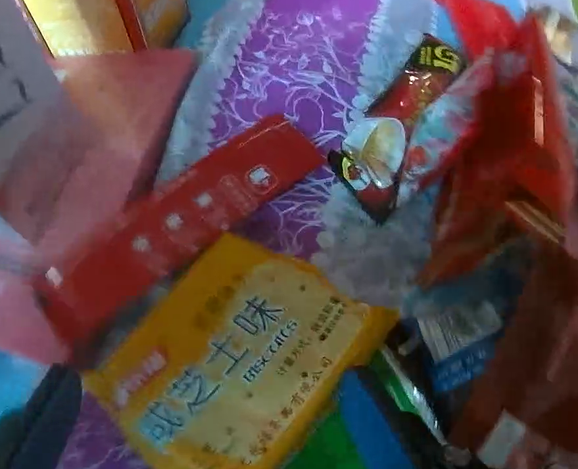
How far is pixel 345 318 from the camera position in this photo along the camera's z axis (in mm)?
121

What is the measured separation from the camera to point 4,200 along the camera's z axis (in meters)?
0.121

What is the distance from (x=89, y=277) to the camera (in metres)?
0.134

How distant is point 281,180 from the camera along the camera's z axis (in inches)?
6.36

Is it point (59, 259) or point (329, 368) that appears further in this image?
point (59, 259)

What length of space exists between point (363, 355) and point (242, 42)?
0.187 metres

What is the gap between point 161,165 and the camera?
0.170 m

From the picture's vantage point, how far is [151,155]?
17.1cm

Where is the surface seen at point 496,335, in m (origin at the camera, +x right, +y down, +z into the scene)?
(0.072, 0.031, 0.121)

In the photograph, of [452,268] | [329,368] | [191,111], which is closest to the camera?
[329,368]

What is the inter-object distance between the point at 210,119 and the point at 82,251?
88 millimetres

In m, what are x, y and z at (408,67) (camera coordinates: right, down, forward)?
(0.060, -0.079, 0.177)

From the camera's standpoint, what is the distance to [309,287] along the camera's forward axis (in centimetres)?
12.8

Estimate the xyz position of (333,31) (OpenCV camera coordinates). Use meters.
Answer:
(0.032, -0.122, 0.224)

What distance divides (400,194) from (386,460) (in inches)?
3.73

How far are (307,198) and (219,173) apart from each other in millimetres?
36

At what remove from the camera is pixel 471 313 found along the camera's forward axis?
0.129 m

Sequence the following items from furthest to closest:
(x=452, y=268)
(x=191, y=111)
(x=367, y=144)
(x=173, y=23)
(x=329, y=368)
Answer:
(x=173, y=23) → (x=191, y=111) → (x=367, y=144) → (x=452, y=268) → (x=329, y=368)

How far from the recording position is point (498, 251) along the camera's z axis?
5.05 inches

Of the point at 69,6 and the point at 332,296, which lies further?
the point at 69,6

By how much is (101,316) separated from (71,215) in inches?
1.92

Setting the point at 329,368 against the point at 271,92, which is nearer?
the point at 329,368

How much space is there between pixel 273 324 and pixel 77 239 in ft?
0.283
